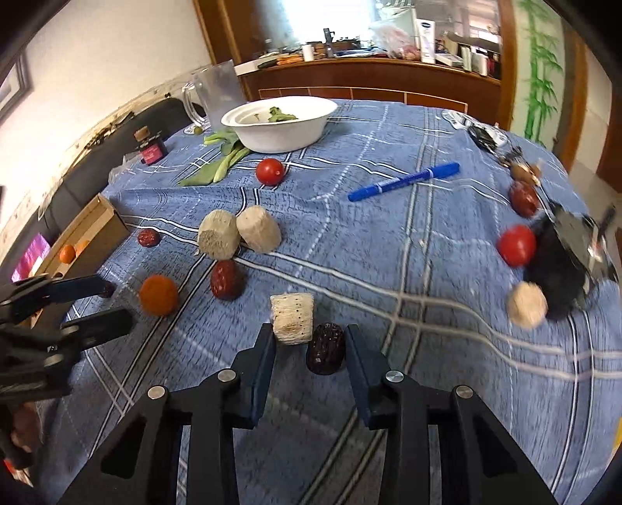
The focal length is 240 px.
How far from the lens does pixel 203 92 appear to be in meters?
0.308

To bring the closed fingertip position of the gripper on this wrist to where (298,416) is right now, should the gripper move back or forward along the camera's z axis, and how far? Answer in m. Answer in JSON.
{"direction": "back", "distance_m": 0.024}

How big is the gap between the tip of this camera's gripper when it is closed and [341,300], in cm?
2.9

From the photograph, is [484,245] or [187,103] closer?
[484,245]

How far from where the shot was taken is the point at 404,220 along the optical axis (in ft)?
0.562

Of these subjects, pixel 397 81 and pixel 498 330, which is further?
pixel 397 81

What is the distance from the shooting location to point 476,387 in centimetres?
8.6

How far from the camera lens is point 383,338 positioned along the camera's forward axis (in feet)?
0.404

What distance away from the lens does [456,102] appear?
0.486m

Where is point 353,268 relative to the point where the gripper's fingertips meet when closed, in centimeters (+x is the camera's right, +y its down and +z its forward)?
(2.9, -3.6, 2.6)

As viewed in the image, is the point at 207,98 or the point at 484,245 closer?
the point at 484,245

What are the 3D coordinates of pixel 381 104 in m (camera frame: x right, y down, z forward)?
(0.139, -0.304, 0.353)

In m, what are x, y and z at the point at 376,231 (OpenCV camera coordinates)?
(0.049, -0.026, 0.163)

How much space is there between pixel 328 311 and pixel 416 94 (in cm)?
77.5

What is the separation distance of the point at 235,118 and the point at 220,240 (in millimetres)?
215

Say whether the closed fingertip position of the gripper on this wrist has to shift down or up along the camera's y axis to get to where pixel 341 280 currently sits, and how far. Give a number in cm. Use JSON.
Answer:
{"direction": "up", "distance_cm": 2.8}

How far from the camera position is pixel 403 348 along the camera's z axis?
11.7 centimetres

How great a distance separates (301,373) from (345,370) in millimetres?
23

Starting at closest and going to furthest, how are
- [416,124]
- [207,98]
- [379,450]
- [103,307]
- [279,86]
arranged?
[379,450]
[103,307]
[416,124]
[207,98]
[279,86]

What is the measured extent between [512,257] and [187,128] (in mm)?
697

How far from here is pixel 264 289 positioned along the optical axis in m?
0.158

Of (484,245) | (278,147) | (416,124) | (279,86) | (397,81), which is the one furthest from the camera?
(279,86)

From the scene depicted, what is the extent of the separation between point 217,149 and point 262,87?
0.891 m

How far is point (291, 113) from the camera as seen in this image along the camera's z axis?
0.301 metres

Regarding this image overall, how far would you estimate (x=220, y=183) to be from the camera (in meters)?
0.265

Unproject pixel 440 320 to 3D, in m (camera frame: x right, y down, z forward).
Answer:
(0.073, 0.029, 0.114)

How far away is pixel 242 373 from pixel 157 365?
0.104 metres
